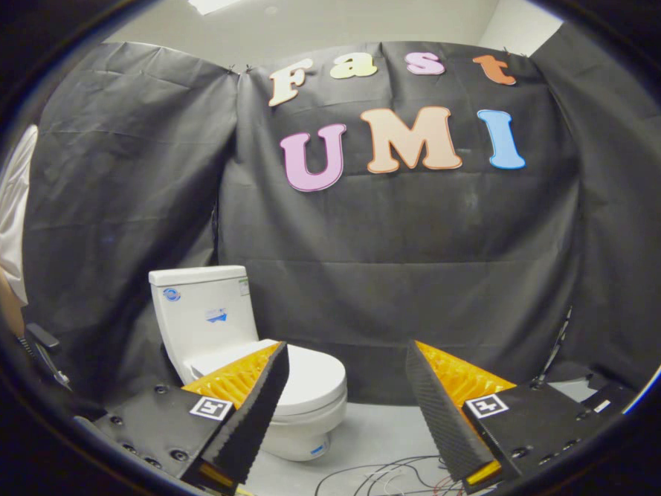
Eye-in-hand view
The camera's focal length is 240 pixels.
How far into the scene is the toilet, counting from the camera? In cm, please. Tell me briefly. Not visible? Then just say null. 50.7 centimetres, roughly.
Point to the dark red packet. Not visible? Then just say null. null
